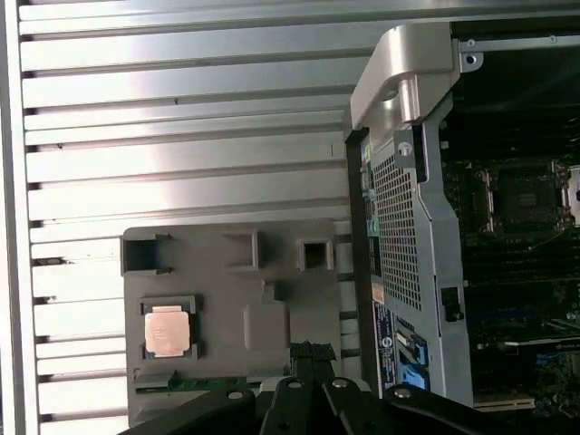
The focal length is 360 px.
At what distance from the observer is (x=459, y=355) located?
0.204m

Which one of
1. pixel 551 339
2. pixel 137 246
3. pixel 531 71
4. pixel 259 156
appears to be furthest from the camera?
pixel 259 156

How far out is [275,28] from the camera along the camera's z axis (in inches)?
15.01

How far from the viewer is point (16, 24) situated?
1.230 ft

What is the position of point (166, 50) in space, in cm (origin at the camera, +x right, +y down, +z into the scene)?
(-13.1, -18.2, 37.8)

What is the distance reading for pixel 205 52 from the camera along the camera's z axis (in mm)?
379

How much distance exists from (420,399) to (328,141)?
1.007ft

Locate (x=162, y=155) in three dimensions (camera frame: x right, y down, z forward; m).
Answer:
(-0.133, -0.070, 0.374)

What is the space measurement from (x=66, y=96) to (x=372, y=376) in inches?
16.83

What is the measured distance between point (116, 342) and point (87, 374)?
0.045m

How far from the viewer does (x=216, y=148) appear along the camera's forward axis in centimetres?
37.5

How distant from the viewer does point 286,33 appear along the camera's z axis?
38.1cm

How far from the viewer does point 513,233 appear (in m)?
0.360

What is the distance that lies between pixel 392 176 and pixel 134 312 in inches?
11.03

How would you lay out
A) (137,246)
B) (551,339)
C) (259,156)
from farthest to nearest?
1. (259,156)
2. (137,246)
3. (551,339)

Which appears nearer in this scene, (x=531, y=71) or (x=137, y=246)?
(x=531, y=71)

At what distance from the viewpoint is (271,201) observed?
0.374 meters

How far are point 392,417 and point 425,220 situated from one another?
0.450ft

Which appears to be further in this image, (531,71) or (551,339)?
(551,339)

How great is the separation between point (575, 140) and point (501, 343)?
228mm

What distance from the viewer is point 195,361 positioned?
35.9cm

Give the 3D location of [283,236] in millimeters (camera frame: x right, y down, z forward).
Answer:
(-7, 15, 368)
